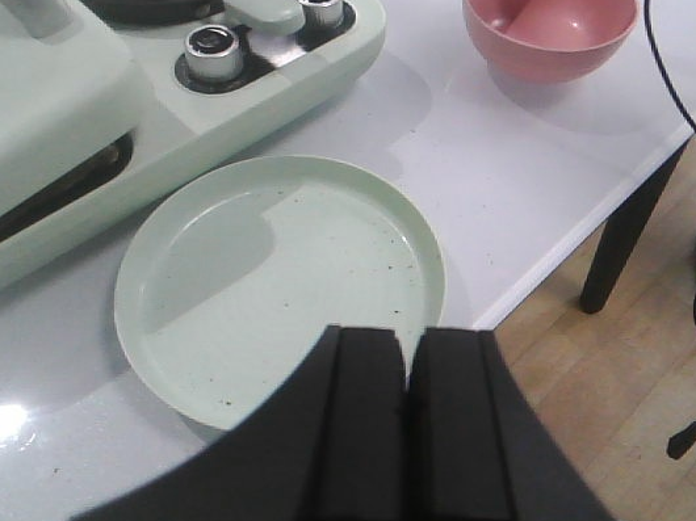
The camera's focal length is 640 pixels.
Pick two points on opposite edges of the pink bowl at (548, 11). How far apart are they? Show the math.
True size ≈ 13.2 cm
Edge pixels: (464, 13), (637, 13)
Apparent size = 637 − 464 = 173 px
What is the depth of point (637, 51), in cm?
55.2
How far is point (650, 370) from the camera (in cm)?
125.4
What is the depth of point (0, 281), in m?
0.342
